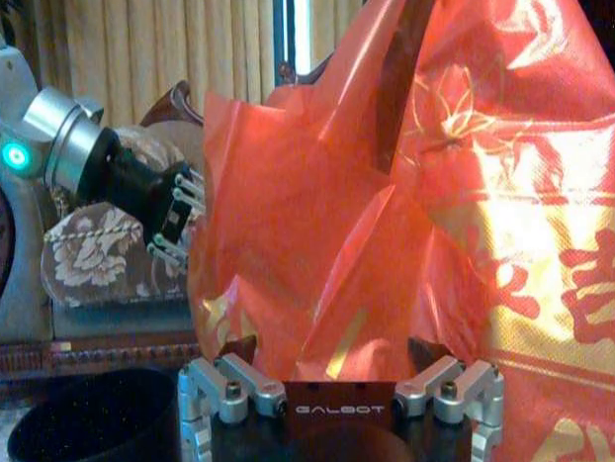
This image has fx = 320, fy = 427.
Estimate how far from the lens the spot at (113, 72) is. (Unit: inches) 89.6 inches
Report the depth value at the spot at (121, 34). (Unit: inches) 88.2 inches
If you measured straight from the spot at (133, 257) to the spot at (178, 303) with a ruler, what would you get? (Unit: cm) 16.8 centimetres
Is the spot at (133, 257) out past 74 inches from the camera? no
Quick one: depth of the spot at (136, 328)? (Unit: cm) 99.2 centimetres
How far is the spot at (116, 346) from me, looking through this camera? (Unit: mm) 977 millimetres
